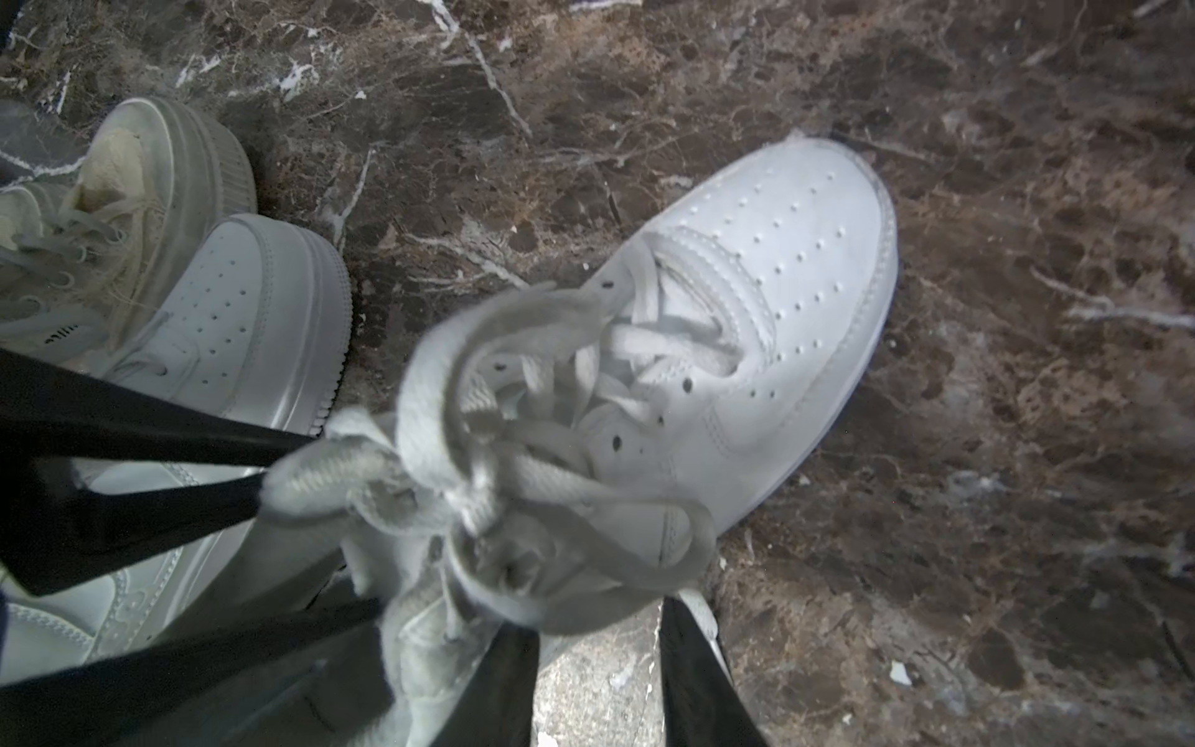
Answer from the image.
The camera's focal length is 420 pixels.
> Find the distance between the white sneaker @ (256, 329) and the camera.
7.6 in
